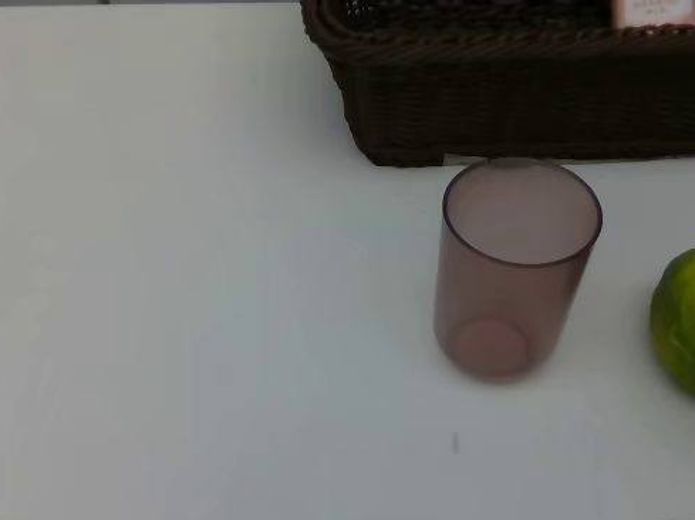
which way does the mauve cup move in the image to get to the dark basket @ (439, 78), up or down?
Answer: Up
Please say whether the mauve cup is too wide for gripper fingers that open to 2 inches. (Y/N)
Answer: Y
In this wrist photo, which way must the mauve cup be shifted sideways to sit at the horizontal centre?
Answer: Left
